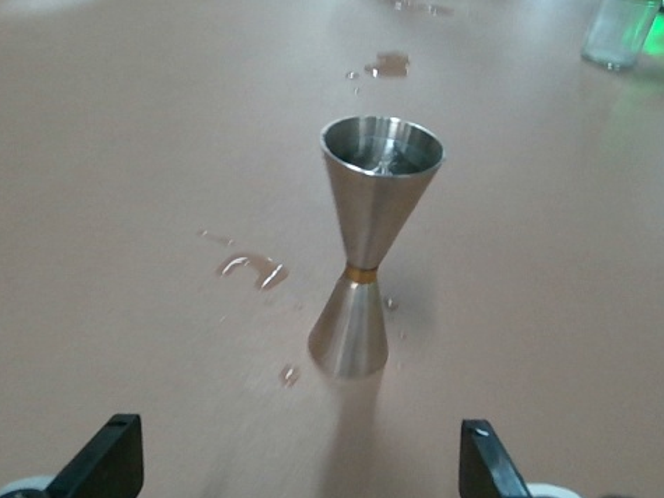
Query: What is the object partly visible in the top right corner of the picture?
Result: It is a clear container that looks like a drinking glass or small jar.
Query: From the jigger at pixel column 373, row 251, how far is the point at column 188, row 235? Use metres. Number only.
Result: 0.156
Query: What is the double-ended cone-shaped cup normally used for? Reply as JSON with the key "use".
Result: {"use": "measuring liquid for drinks"}
Query: How far are the point at column 509, row 77 and the point at column 192, row 234 from each other? Use metres. Number only.
Result: 0.454
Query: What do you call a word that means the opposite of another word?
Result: It is called an antonym.
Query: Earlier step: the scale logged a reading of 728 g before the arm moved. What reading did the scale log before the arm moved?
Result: The scale logged 728 g.
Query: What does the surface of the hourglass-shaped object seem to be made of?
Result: It seems to be made of metal.
